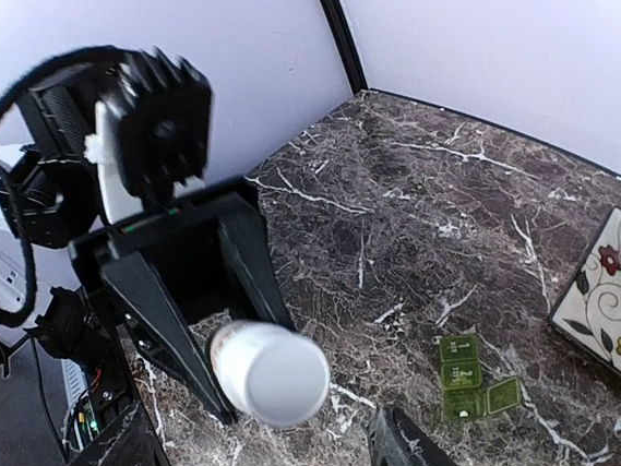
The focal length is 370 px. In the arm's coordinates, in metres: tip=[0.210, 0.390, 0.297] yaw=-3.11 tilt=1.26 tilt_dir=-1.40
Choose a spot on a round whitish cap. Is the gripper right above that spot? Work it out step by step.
Round whitish cap: pixel (287, 380)
Spot straight below the gripper: (278, 436)
Offset right in the picture: about 0.007 m
Offset up in the picture: about 0.016 m
Picture right, in the arm's axes = (cos(yaw), sin(yaw)) = (cos(-3.11), sin(-3.11)) = (-1.000, -0.032)
Picture up, in the arm's axes = (-sin(yaw), cos(yaw)) = (0.032, -1.000)
Move = offset right * picture right + offset up * picture up = 0.007 * (-1.000, -0.032) + 0.016 * (0.032, -1.000) = (-0.006, -0.016) m
Target = tip + move = (0.210, 0.390) + (-0.006, -0.016) = (0.204, 0.374) m
Length of the move = sqrt((-0.006)^2 + (-0.016)^2) = 0.017 m
Lined up (within 0.02 m)? 0.017 < 0.02, so yes
